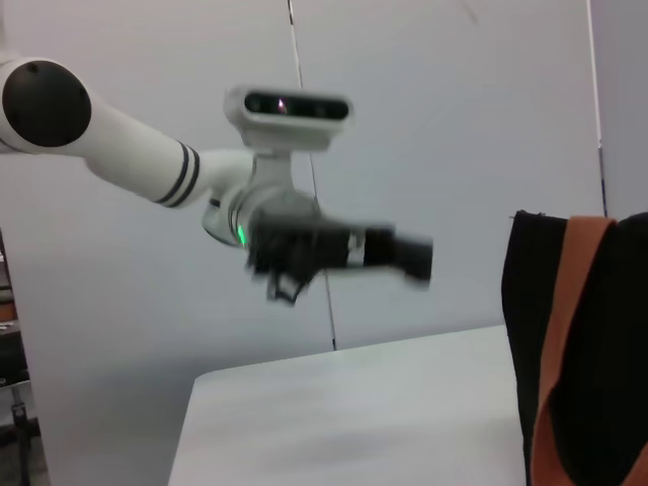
Now determine: the surface at 371,357 or the surface at 353,433, which is farther from the camera?
the surface at 371,357
Quick check: how far is the surface at 207,34 from the surface at 371,357? Report lengths in cm. Round it.
roughly 45 cm
Judge whether the surface at 207,34 lies more than 50 cm away from the camera. Answer yes or no.
yes
Camera-to-surface at 217,31 range? Report lengths in cm. Round it.
roughly 75 cm
Distance of the surface at 480,204 from the lens? Report lengths in cm. Round it.
roughly 84 cm
